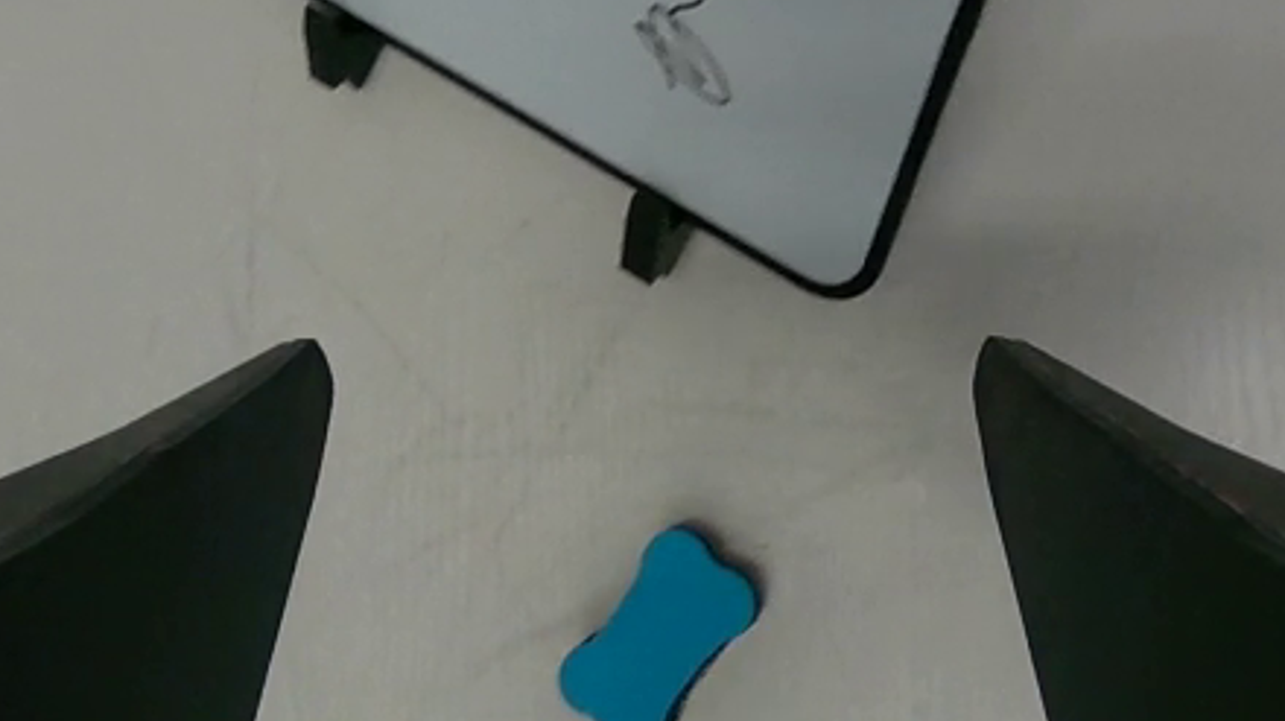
estimated depth of the blue eraser: 36 cm
the blue eraser measured width: 3 cm
the blue eraser size along longest axis: 7 cm
